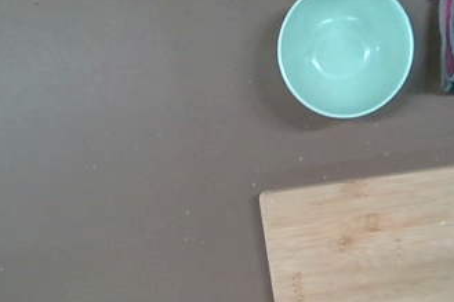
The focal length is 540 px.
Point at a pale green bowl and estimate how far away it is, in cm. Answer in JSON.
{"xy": [347, 32], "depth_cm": 50.4}
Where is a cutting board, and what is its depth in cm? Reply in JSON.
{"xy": [389, 287], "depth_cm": 55.7}
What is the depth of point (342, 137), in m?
0.543
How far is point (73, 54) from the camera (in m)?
0.536
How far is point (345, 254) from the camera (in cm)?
55.2
